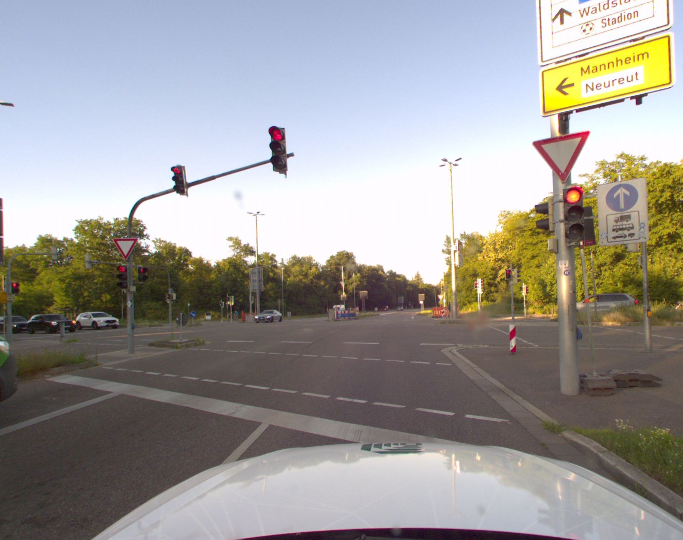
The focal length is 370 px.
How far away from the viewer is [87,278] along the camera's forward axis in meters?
69.1

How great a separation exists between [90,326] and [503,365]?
3984 cm

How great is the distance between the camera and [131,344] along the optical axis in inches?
716

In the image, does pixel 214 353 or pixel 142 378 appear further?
pixel 214 353

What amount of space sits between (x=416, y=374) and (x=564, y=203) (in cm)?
421

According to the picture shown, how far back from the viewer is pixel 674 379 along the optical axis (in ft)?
18.4

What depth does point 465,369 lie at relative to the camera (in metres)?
7.87

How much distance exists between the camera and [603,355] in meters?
8.36

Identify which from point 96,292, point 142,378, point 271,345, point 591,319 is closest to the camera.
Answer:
point 142,378

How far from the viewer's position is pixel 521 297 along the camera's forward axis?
4564 cm

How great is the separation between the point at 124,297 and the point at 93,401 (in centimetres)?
7032

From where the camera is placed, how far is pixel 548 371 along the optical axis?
6.95 m

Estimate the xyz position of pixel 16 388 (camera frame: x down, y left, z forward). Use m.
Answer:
(1.62, 4.40, 5.59)

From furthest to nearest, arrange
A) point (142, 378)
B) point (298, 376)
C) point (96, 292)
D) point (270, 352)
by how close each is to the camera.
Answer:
point (96, 292) > point (270, 352) > point (142, 378) > point (298, 376)

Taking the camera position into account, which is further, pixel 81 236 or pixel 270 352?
pixel 81 236

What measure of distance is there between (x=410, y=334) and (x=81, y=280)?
229 feet

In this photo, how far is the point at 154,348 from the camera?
15.5 m

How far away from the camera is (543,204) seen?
5975 mm

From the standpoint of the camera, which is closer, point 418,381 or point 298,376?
point 418,381

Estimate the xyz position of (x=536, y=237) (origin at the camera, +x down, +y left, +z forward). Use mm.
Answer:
(-4495, -26876, 48935)

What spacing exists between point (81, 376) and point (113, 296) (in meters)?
68.5

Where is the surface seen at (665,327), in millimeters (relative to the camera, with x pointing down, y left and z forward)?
(2277, -13112, 13506)

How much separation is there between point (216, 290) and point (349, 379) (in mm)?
65216
